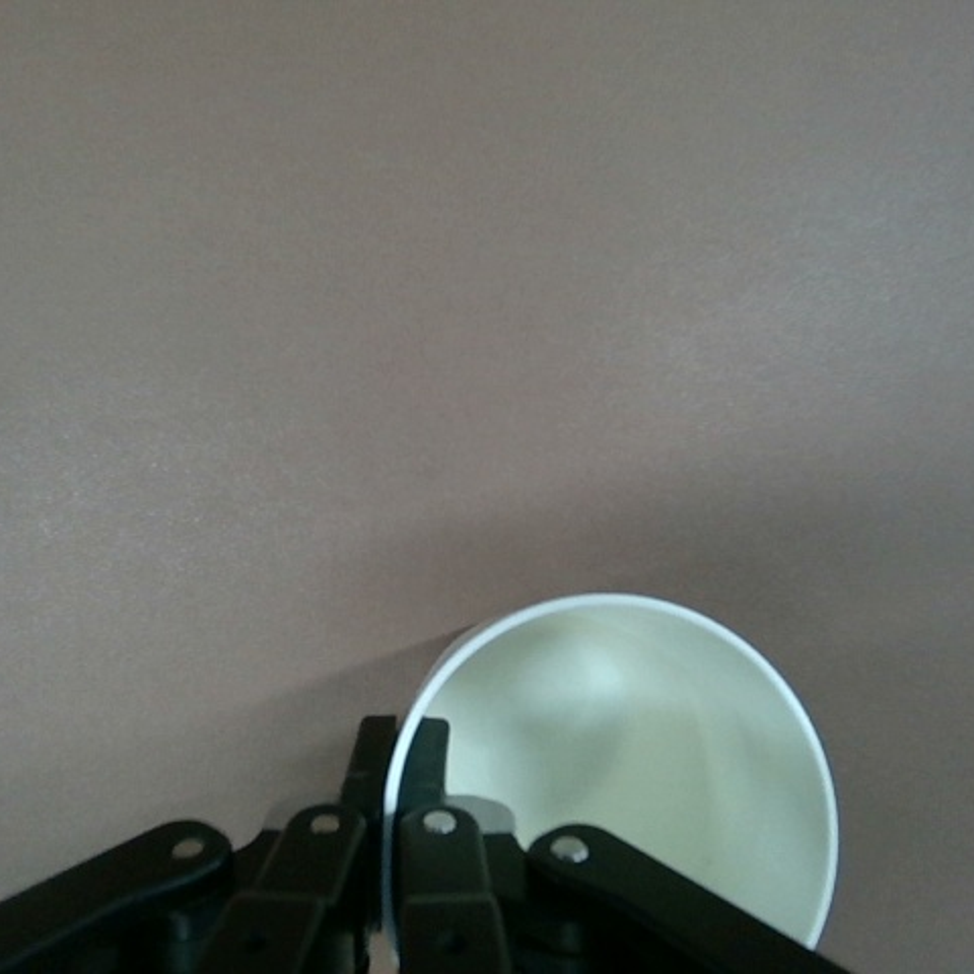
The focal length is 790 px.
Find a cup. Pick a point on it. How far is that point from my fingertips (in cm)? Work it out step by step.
Where the fingertips would meet: at (401, 793), depth ≈ 16.4 cm
Cup: at (648, 772), depth ≈ 19.3 cm
Ahead = object depth - fingertip depth = 19.3 - 16.4 = 2.9 cm
Right of the fingertips ≈ 5.9 cm
Down from the fingertips ≈ 0.6 cm
Straight-line distance = √(ahead² + right² + down²) = √(2.9² + 5.9² + 0.6²) = 6.6 cm
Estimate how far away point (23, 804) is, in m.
0.20
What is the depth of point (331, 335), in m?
0.21
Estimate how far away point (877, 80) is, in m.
0.23
